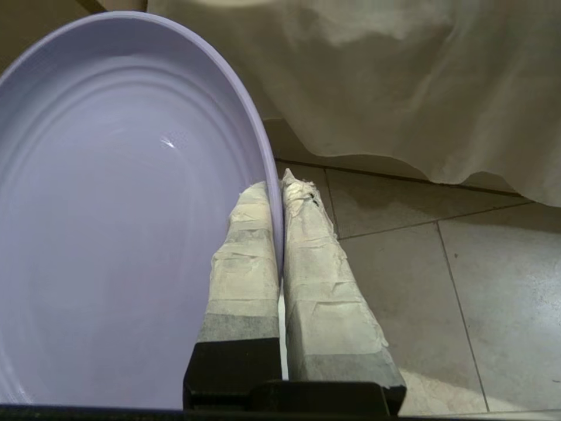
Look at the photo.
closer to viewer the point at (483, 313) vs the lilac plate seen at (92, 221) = the lilac plate seen at (92, 221)
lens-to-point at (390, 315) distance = 73.3 centimetres
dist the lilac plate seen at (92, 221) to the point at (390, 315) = 66.1 centimetres
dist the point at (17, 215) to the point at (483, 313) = 73.0 centimetres
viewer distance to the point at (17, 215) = 18.7 centimetres
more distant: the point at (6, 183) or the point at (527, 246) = the point at (527, 246)
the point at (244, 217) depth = 11.2 centimetres
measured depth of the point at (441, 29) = 33.3 centimetres
